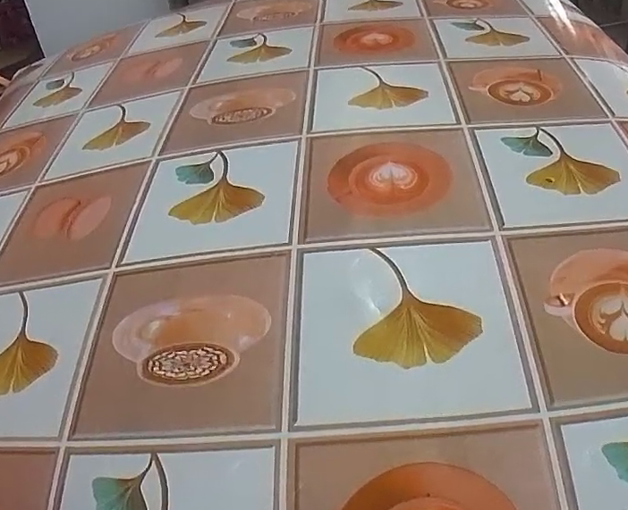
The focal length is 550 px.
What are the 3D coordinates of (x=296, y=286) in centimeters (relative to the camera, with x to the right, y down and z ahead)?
(-0.8, 1.4, 25.5)

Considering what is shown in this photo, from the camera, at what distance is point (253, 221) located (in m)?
0.292

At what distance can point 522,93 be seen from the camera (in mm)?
357

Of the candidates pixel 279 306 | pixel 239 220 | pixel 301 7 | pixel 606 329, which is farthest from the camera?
pixel 301 7

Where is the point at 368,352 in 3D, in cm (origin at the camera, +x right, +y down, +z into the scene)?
(2.2, 4.0, 22.3)

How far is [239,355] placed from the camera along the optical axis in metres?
0.232

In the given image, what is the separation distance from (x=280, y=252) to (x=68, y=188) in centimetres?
17.6

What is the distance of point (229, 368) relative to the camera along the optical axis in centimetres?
22.7

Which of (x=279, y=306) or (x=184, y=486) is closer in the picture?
(x=184, y=486)

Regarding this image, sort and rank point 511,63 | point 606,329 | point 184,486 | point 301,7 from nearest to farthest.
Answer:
1. point 184,486
2. point 606,329
3. point 511,63
4. point 301,7

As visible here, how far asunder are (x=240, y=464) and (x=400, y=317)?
0.302 ft

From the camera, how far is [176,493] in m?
0.189

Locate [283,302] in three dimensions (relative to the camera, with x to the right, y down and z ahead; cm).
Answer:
(-1.4, 2.1, 24.9)

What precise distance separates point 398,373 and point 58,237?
0.223 meters

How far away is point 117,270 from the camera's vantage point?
28.2cm

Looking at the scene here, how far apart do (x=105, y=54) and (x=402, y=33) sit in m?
0.299

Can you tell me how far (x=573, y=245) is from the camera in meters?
0.249

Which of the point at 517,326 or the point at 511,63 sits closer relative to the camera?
the point at 517,326

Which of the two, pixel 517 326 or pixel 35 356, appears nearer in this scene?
pixel 517 326

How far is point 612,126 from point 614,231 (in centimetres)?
10.6

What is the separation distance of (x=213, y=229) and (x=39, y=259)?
0.365ft

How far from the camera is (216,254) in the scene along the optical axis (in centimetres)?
27.8

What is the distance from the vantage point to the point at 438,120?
0.341 meters
